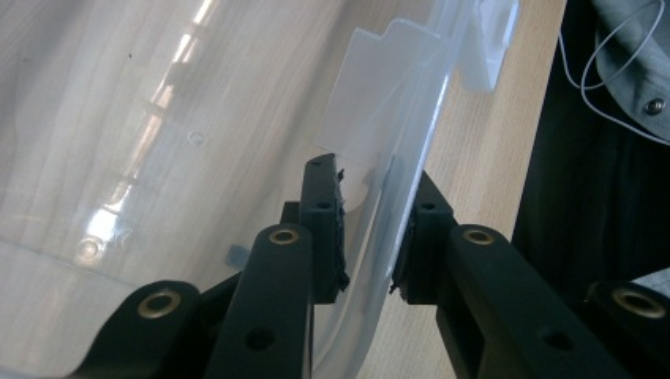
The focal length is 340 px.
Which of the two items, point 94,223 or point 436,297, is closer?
point 436,297

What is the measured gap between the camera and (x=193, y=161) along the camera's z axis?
162mm

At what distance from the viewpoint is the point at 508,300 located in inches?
1.94

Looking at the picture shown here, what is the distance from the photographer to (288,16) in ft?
0.60

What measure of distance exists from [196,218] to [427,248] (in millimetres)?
120

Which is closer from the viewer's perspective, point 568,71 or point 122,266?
point 122,266

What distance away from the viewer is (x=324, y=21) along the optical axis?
18.7cm

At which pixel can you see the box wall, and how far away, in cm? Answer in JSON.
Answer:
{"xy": [395, 158], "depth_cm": 7.3}

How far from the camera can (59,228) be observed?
0.15m

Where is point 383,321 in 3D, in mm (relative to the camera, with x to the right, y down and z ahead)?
(24, 64, 164)

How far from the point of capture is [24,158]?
0.15 metres

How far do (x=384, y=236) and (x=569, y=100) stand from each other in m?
0.28

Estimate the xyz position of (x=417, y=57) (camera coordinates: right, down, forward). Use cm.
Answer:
(1.9, -3.0, 7.8)

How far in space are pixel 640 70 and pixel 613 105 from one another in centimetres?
2.5

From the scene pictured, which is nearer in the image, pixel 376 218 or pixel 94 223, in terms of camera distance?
pixel 376 218

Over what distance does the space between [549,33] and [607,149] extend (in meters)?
0.09

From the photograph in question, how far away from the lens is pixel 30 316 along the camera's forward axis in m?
0.14

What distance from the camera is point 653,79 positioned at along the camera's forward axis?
0.22m
